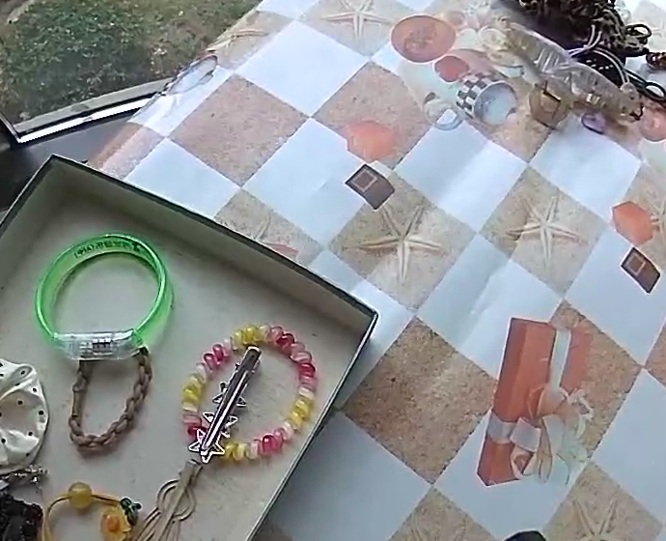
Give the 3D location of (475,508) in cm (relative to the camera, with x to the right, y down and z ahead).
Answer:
(7.8, 12.0, 28.6)

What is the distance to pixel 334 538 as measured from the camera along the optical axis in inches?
10.97

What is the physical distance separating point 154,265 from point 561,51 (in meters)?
0.31

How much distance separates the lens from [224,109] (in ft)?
1.23

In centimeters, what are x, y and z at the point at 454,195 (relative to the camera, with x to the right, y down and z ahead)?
(7.5, -4.7, 35.8)

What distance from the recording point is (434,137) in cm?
37.3

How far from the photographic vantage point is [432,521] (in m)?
0.28

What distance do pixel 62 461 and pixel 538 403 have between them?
0.862 feet

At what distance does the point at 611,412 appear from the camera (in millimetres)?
308

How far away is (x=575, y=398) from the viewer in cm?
31.0

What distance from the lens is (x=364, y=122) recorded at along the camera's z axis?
0.38 m

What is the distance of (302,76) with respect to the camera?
1.273 feet

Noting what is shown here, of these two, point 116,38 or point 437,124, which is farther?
point 116,38

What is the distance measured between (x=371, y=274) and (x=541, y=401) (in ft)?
0.39

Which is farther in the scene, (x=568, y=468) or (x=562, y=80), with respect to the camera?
(x=562, y=80)

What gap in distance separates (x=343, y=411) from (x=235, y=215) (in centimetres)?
12.9

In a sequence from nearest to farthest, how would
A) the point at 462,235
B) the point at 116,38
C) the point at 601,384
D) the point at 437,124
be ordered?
1. the point at 601,384
2. the point at 462,235
3. the point at 437,124
4. the point at 116,38

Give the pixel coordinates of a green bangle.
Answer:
(105, 292)
